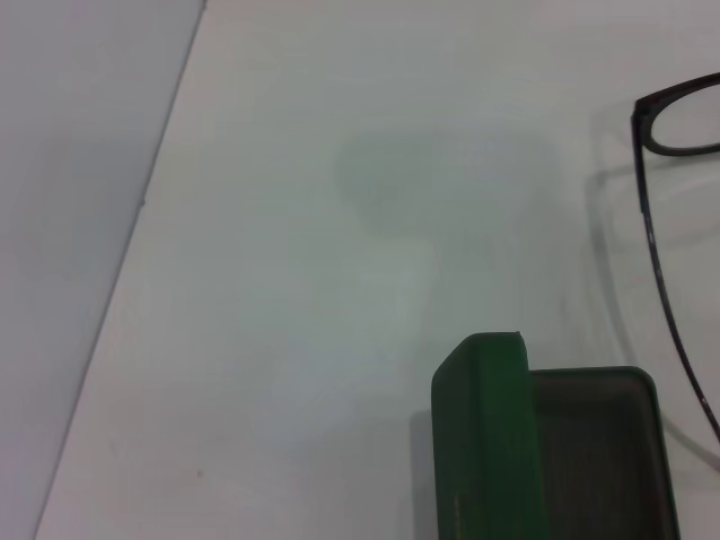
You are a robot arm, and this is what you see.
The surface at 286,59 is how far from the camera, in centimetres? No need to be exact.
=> It's roughly 38 centimetres from the lens.
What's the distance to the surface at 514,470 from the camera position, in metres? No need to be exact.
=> I'd say 0.20 metres.
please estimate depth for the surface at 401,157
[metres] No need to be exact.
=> Estimated at 0.34 metres.
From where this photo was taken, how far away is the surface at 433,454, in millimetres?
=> That's 265 millimetres.
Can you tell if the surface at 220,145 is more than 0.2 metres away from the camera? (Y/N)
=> Y.
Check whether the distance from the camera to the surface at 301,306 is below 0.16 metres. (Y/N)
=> N.
